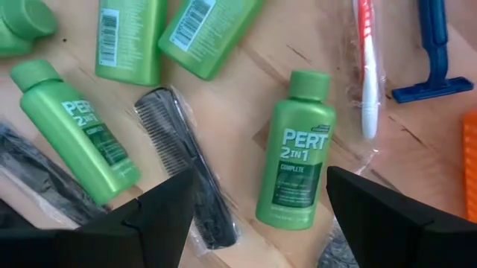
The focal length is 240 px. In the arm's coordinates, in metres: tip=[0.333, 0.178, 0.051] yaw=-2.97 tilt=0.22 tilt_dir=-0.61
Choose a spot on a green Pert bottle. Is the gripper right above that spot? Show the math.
Green Pert bottle: pixel (293, 152)
Spot straight below the gripper: (270, 153)
Offset right in the picture ≈ 0.013 m
Offset up in the picture ≈ 0.002 m
Picture right, in the arm's axes = (cos(yaw), sin(yaw)) = (cos(-2.97), sin(-2.97)) = (-0.985, -0.171)
Picture up, in the arm's axes = (-sin(yaw), cos(yaw)) = (0.171, -0.985)
Move = offset right × picture right + offset up × picture up = 0.013 × (-0.985, -0.171) + 0.002 × (0.171, -0.985) = (-0.012, -0.004) m
Goal = tip + move = (0.333, 0.178) + (-0.012, -0.004) = (0.321, 0.174) m
Length of the move = √((-0.012)² + (-0.004)²) = 0.013 m
Lined up (within 0.02 m)? 0.013 < 0.02, so yes
